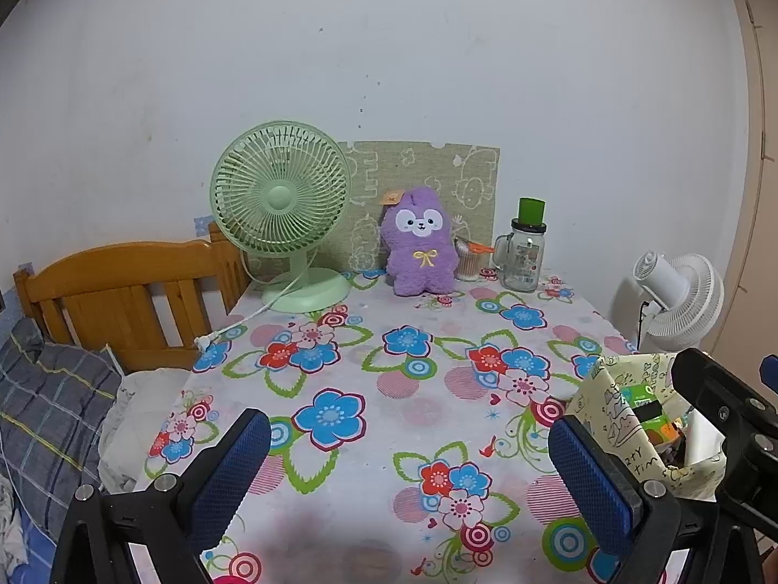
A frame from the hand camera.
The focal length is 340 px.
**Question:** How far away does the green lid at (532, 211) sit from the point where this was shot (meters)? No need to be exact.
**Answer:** Roughly 0.59 m.

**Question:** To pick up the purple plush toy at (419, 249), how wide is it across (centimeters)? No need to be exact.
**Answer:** Roughly 12 cm.

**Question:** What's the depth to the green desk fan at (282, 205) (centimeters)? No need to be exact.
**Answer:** Roughly 43 cm.

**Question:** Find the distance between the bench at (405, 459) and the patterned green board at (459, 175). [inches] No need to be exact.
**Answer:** Roughly 23 in.

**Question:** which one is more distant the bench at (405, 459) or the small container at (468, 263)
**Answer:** The small container.

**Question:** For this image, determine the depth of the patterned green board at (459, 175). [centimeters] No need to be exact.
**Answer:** Roughly 67 cm.

